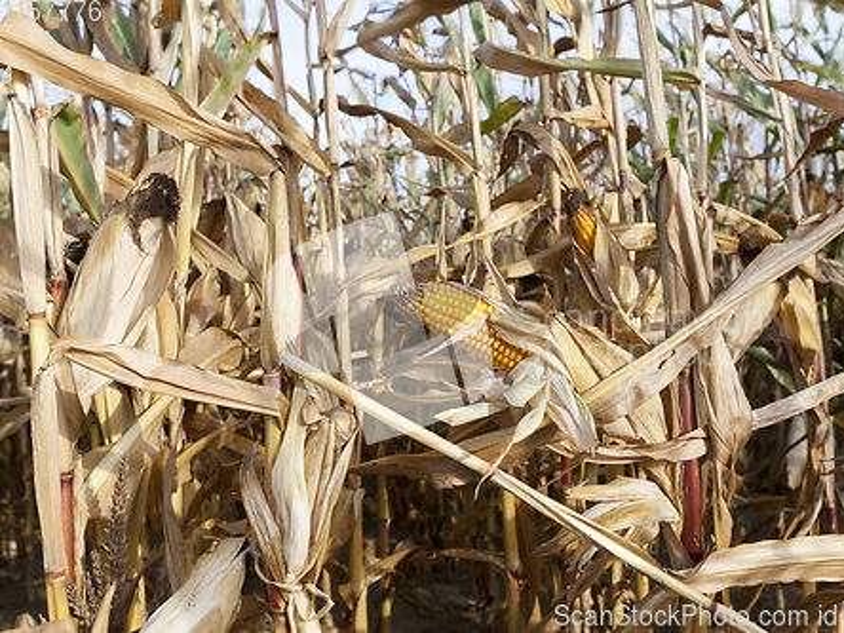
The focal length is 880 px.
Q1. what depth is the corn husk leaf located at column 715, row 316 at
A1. 93.3 cm from the camera.

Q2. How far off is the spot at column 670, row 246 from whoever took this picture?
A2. I'd say 96.7 cm.

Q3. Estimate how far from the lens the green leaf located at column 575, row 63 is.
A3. 100.5 cm, roughly.

